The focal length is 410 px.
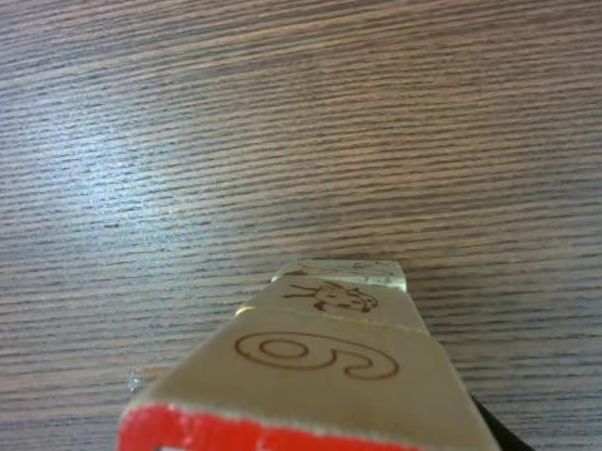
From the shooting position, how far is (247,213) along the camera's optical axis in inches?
4.94

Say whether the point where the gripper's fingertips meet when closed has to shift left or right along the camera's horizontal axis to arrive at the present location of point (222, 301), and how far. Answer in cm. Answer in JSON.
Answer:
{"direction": "left", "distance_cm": 3.1}

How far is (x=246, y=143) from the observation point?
0.125 metres

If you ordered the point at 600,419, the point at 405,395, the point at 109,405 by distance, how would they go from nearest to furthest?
the point at 405,395 → the point at 600,419 → the point at 109,405

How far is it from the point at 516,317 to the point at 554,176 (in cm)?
4.2

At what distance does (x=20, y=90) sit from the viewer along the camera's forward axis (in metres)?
0.137

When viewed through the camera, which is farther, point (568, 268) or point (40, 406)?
point (40, 406)

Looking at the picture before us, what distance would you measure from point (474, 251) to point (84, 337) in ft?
0.410

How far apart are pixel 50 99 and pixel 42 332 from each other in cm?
7.5

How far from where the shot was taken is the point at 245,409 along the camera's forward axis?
36mm

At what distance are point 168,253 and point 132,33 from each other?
0.070m

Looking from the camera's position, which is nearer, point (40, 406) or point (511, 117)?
point (511, 117)

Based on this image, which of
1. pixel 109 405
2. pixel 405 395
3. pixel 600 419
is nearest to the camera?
pixel 405 395

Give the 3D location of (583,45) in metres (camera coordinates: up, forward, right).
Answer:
(0.051, 0.108, 0.080)

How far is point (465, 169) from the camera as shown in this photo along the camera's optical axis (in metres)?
0.114

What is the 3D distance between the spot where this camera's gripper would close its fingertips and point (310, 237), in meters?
0.042

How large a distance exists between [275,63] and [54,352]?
0.117m

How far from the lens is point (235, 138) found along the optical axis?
4.95 inches

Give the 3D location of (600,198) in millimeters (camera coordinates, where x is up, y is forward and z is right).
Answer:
(8, 108, 85)

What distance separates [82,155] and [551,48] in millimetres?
145

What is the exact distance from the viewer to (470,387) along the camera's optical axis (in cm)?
11.6

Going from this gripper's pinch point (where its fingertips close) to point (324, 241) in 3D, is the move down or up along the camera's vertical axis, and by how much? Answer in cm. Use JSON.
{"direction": "up", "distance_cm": 3.0}

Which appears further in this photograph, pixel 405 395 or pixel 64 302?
pixel 64 302

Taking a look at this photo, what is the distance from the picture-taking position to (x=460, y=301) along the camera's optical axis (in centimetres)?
11.5

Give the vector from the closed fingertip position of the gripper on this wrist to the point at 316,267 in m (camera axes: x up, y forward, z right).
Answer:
(0.023, 0.013, -0.003)

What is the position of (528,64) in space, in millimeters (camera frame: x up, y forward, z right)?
(46, 110, 65)

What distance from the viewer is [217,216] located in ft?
0.417
